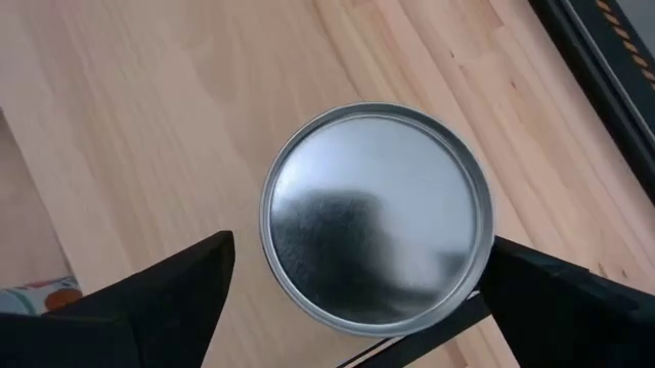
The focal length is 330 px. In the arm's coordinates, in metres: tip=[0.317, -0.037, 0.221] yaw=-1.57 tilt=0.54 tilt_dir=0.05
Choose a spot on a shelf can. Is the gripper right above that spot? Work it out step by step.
Shelf can: pixel (378, 214)
Where the gripper would land: (356, 242)
Offset right in the image ≈ 0.005 m
Offset up in the image ≈ 0.007 m
Image right, in the arm's axes = (cos(yaw), sin(yaw)) = (cos(-1.57), sin(-1.57)) = (0.001, -1.000)
Image up, in the arm's axes = (-sin(yaw), cos(yaw)) = (1.000, 0.001)
Move = offset right · image right + offset up · image up = 0.005 · (0.001, -1.000) + 0.007 · (1.000, 0.001) = (0.007, -0.005) m
Goal = tip + move = (0.317, -0.037) + (0.007, -0.005) = (0.324, -0.042) m
Distance to move = √(0.007² + (-0.005)²) = 0.009 m
Lined up (within 0.02 m)? 0.009 < 0.02, so yes
